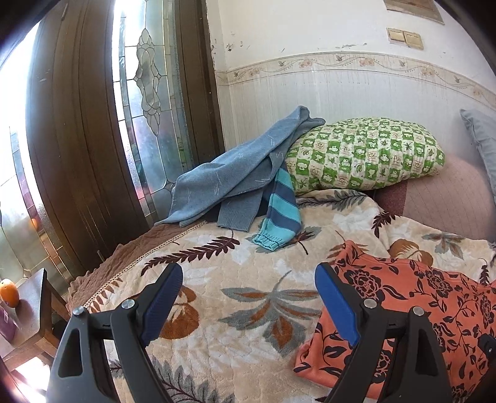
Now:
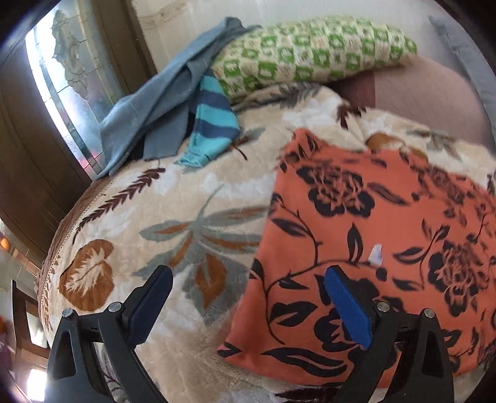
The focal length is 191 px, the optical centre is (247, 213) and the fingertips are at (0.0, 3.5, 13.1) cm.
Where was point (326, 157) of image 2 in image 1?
[362, 264]
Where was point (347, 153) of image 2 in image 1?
[375, 260]
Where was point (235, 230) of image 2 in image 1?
[299, 304]
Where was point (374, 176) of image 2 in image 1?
[388, 280]
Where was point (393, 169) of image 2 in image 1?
[402, 274]
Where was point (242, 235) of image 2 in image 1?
[303, 308]
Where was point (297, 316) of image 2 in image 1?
[336, 353]
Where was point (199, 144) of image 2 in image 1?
[269, 230]
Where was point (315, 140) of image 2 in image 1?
[357, 250]
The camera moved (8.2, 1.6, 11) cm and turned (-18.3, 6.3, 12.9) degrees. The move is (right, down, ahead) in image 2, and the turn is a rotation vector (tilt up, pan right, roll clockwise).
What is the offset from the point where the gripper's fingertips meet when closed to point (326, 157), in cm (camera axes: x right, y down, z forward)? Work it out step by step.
Match in image 1: (362, 264)
Lens distortion: too large to triangulate
Depth by eye ≈ 20.3 cm
Right of the camera ≈ 9.3 cm
Down from the camera ≈ -6.6 cm
From the fingertips = (right, down, depth) - fingertips = (9.3, -6.6, 20.3) - (0.0, 3.5, 13.1) = (9.3, -10.1, 7.2) cm
Between the fingers? no
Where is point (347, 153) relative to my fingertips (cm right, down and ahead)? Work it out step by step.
Match in image 1: (375, 260)
Lens distortion: too large to triangulate
Depth by eye ≈ 20.4 cm
Right of the camera ≈ 12.3 cm
Down from the camera ≈ -7.4 cm
From the fingertips = (right, down, depth) - fingertips = (12.3, -7.4, 20.4) - (0.0, 3.5, 13.1) = (12.3, -10.9, 7.3) cm
Between the fingers? no
